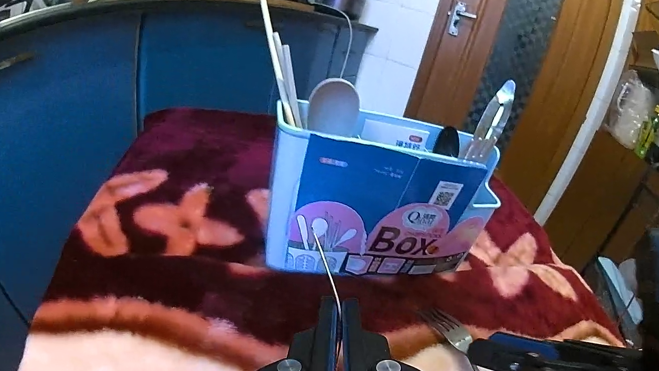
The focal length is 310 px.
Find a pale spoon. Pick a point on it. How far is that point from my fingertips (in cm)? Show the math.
Where the fingertips would meet: pixel (341, 306), depth ~ 13.1 cm
Pale spoon: pixel (334, 104), depth ~ 15.4 cm
Ahead = object depth - fingertip depth = 15.4 - 13.1 = 2.3 cm
Right of the fingertips ~ -0.4 cm
Down from the fingertips ~ -9.9 cm
Distance = sqrt(ahead**2 + right**2 + down**2) = sqrt(2.3**2 + (-0.4)**2 + (-9.9)**2) = 10.2 cm
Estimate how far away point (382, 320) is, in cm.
21.5
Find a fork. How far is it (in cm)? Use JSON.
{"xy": [330, 269], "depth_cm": 23.9}
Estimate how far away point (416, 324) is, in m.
0.22
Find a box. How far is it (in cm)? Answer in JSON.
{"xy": [374, 204], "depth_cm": 19.6}
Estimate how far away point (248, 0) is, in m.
0.54
